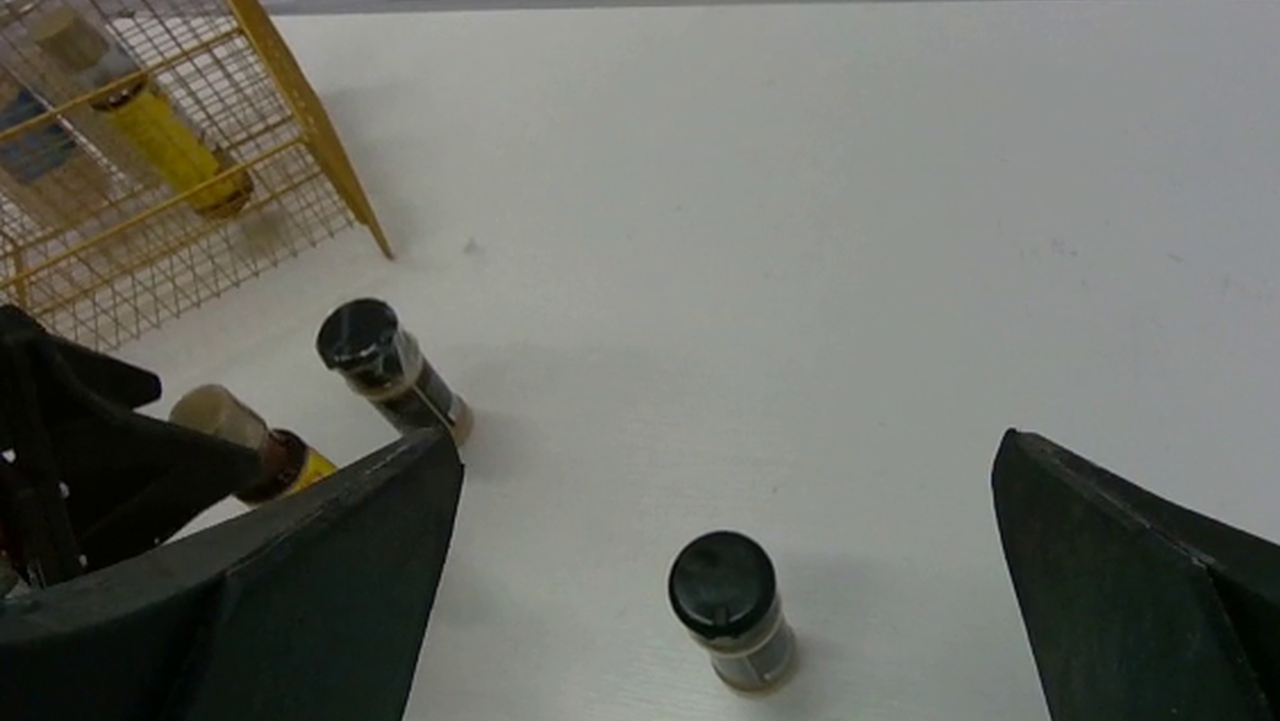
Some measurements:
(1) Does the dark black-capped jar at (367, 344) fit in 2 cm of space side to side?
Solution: no
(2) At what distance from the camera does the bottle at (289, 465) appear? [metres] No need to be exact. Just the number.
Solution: 0.39
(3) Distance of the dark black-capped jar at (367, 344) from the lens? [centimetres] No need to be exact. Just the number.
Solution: 43
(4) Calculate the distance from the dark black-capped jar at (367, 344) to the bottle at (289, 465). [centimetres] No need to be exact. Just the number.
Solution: 7
